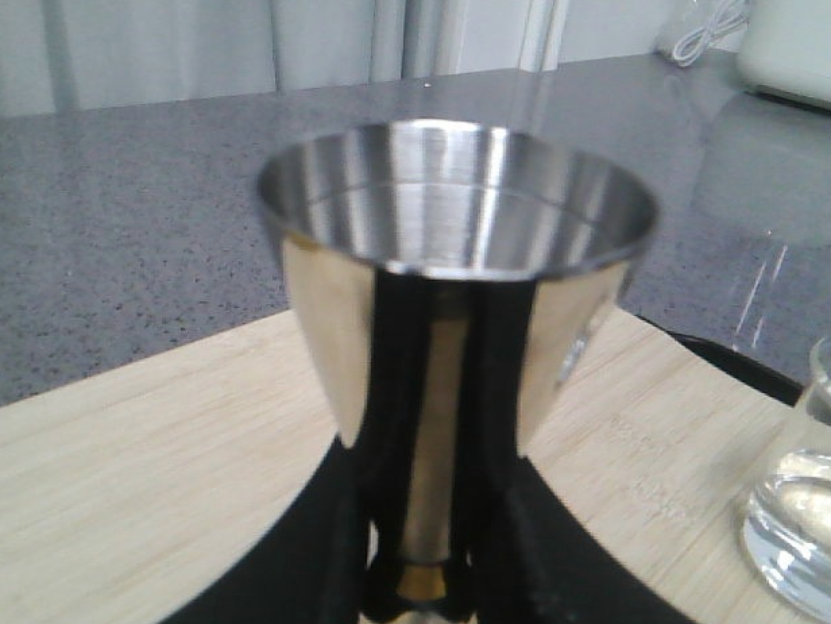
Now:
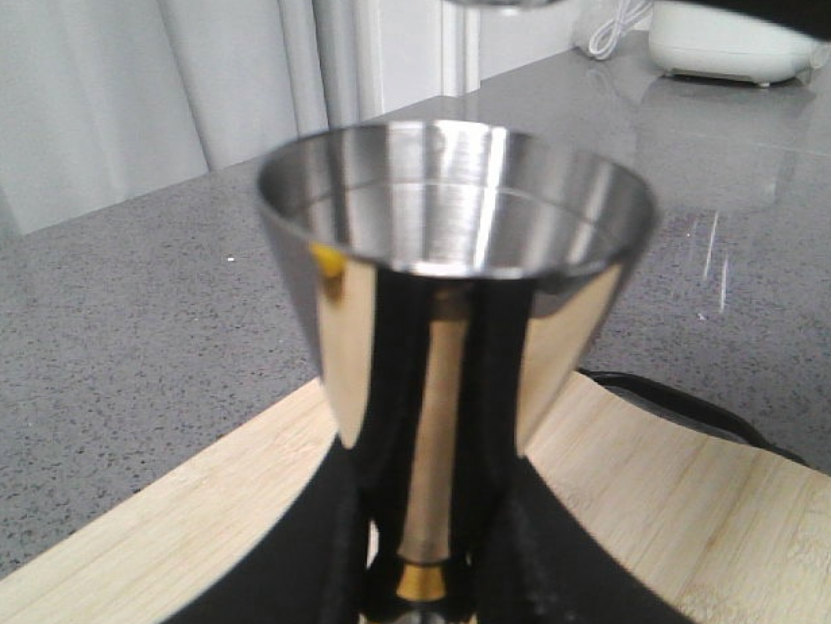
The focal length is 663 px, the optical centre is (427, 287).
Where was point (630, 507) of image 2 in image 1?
[711, 460]
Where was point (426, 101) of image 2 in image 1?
[501, 71]
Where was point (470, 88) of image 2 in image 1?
[547, 67]
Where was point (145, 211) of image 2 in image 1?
[208, 112]
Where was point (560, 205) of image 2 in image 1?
moved
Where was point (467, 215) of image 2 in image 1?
moved
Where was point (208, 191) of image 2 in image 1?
[274, 106]
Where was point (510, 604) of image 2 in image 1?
on the gripper
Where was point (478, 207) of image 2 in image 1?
moved
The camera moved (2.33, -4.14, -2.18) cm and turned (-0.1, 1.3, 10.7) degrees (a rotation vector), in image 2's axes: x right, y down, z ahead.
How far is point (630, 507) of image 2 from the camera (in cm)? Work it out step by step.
Same point in image 1: (711, 460)
Lens distortion: small
Corrected for the turn = (711, 460) rotated by (0.1, -1.3, -10.7) degrees = (720, 403)
Parallax in y = 403 − 507 = -104 px
Pixels from centre = 403 − 287 = 116 px
Depth = (focal length × move down − pixels from centre × move ahead) ÷ parallax = (663 × (-4.14) − 116 × (-2.18)) ÷ (-104) = (-2744.82 − (-252.88)) ÷ (-104) = -2491.94 ÷ (-104) = 24.0 cm
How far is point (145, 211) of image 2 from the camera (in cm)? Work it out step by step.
Same point in image 1: (208, 112)
Lens distortion: small
Corrected for the turn = (208, 112) rotated by (0.1, -1.3, -10.7) degrees = (162, 155)
Parallax in y = 155 − 211 = -56 px
Pixels from centre = 155 − 287 = -132 px
Depth = (focal length × move down − pixels from centre × move ahead) ÷ parallax = (663 × (-4.14) − (-132) × (-2.18)) ÷ (-56) = (-2744.82 − 287.76) ÷ (-56) = -3032.58 ÷ (-56) = 54.2 cm
